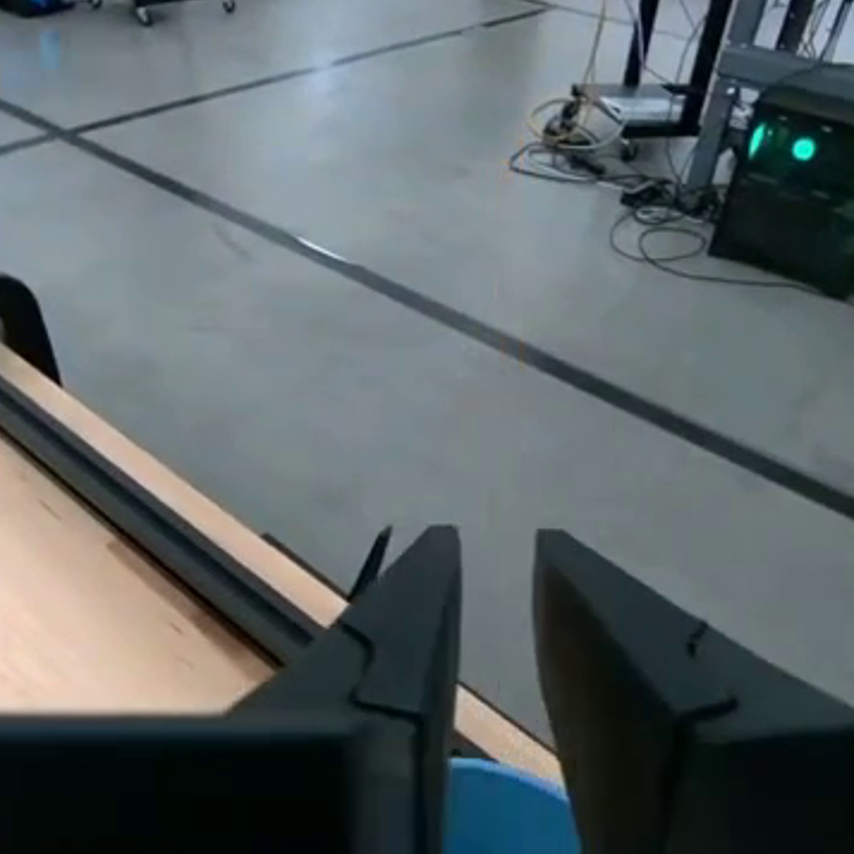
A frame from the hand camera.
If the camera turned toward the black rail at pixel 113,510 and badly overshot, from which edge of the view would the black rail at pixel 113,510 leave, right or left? Right.
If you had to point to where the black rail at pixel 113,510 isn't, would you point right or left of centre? Right.
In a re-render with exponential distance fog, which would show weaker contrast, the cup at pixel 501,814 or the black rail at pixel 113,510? The black rail.
